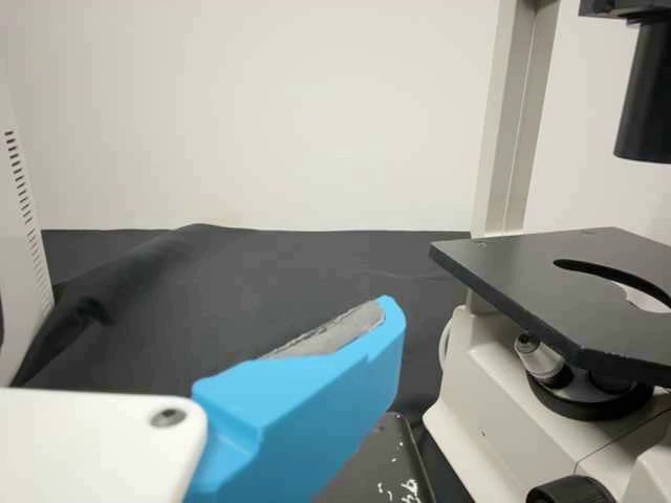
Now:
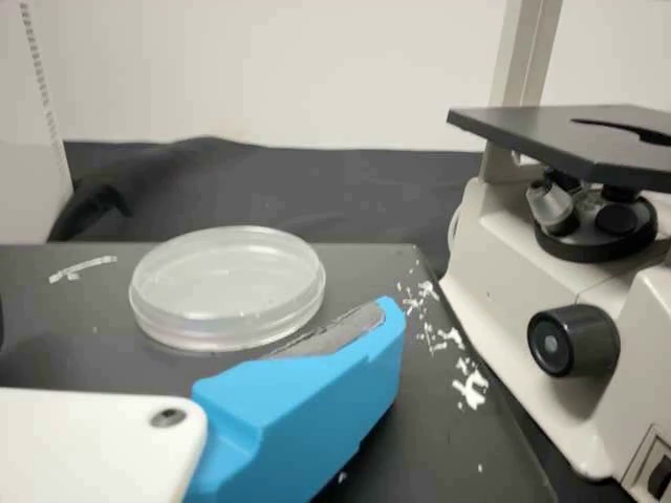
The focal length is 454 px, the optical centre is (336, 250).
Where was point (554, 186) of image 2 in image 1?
[542, 344]
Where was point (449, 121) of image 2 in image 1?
[431, 256]
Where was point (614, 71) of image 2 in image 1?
[597, 157]
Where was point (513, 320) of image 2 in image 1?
[509, 469]
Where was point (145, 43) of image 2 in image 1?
[138, 138]
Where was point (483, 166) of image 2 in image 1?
[470, 297]
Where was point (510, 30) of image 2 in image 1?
[487, 162]
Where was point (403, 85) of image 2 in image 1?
[390, 172]
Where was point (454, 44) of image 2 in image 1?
[438, 134]
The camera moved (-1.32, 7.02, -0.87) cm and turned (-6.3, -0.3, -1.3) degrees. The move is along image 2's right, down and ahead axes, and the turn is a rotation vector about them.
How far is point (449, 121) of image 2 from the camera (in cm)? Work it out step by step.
In image 1: (431, 256)
Lens distortion: small
Corrected for the turn = (431, 256) rotated by (6.3, 0.3, 1.3) degrees = (434, 208)
Shift in y = 208 − 121 = 87 px
Pixels from centre = 208 − 250 = -42 px
Depth = (focal length × move down − pixels from centre × move ahead) / shift = (454 × 7.02 − (-42) × (-0.87)) / 87 = (3187.08 − 36.54) / 87 = 3150.54 / 87 = 36.2 cm
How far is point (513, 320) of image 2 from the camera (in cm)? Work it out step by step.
In image 1: (509, 469)
Lens distortion: small
Corrected for the turn = (509, 469) rotated by (6.3, 0.3, 1.3) degrees = (500, 414)
Shift in y = 414 − 320 = 94 px
Pixels from centre = 414 − 250 = 164 px
Depth = (focal length × move down − pixels from centre × move ahead) / shift = (454 × 7.02 − 164 × (-0.87)) / 94 = (3187.08 − (-142.68)) / 94 = 3329.76 / 94 = 35.4 cm
